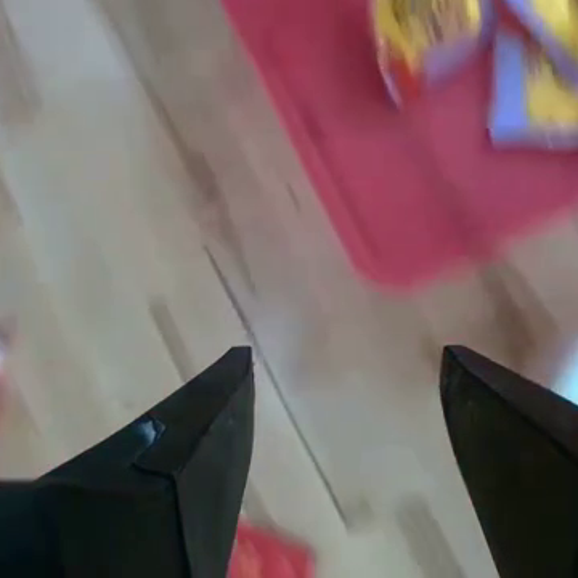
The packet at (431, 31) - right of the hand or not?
Yes
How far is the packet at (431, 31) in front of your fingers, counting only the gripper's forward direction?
17.9 centimetres
